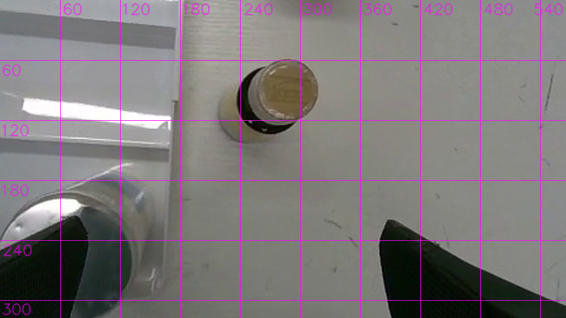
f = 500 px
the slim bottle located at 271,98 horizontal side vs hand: Right.
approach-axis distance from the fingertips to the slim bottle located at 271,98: 85 mm.
